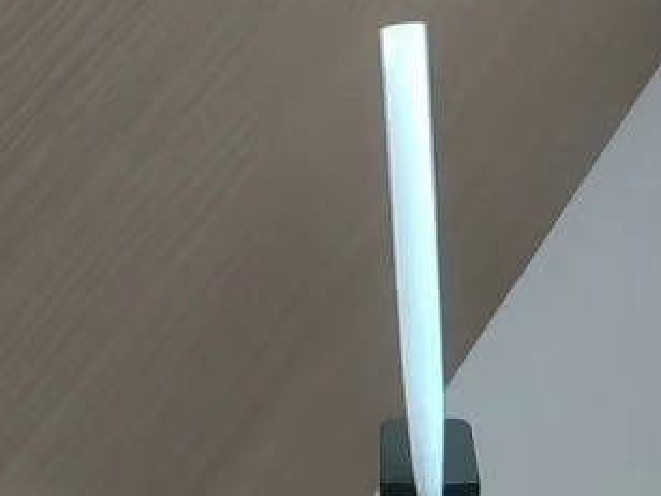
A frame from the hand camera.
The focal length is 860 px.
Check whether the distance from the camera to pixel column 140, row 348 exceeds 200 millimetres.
yes
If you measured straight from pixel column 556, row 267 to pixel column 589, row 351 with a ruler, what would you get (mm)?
67 millimetres
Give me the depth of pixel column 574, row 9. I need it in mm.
551 millimetres
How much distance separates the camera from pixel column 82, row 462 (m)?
0.408 metres
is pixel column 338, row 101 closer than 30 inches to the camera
yes
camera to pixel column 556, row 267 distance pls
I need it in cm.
61.1 centimetres
